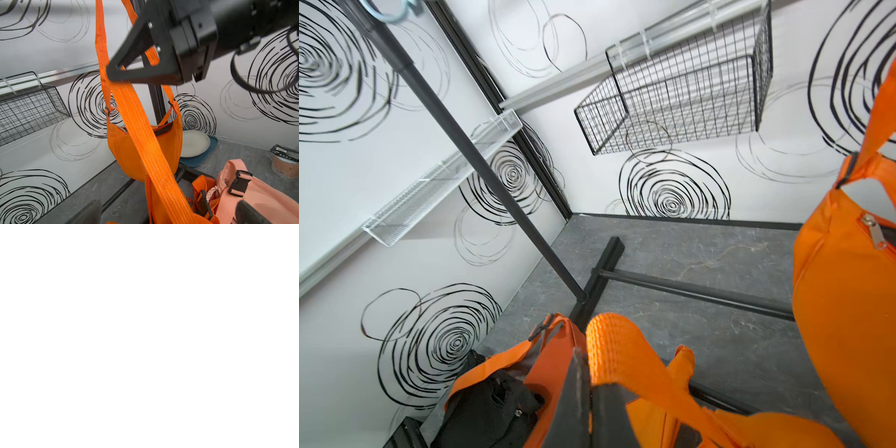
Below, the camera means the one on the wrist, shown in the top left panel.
- Do you know how far the fingertips are from the orange strap seen at (143, 140)? [centimeters] Roughly is fine.
- The fingertips are 7cm from the orange strap seen at (143, 140).
